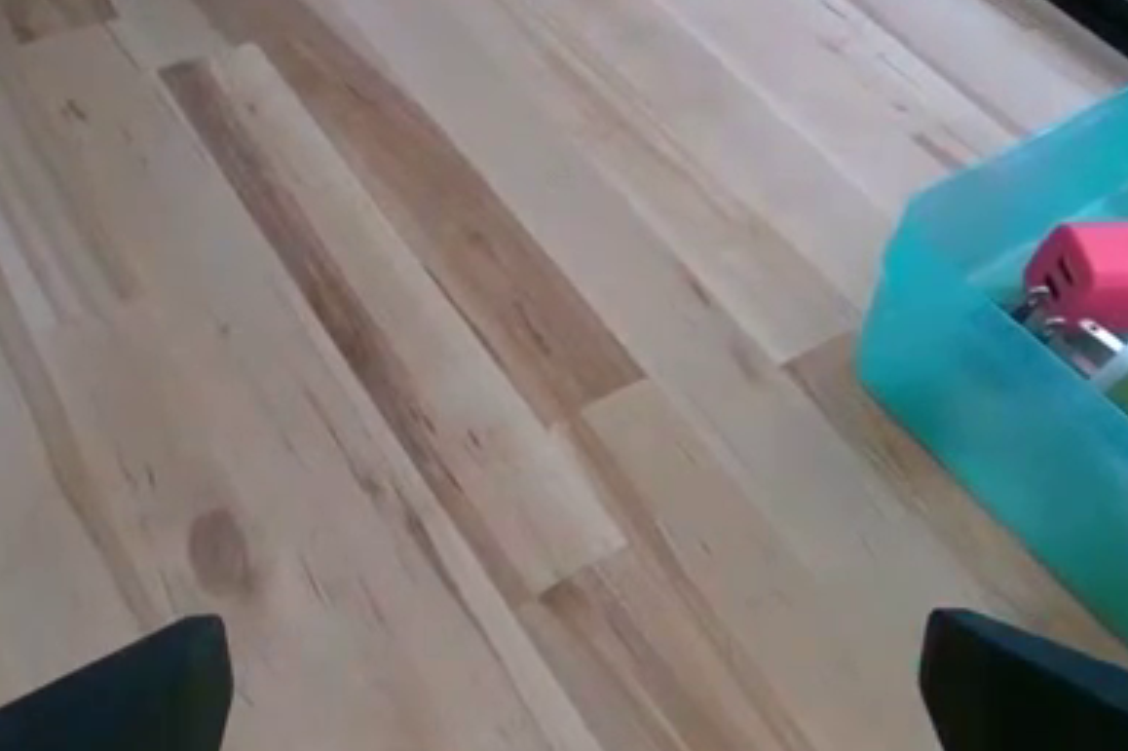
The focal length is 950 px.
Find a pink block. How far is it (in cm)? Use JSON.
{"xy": [1114, 267], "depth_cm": 32.5}
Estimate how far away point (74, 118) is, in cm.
37.3
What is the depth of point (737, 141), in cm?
39.7
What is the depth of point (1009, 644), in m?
0.094
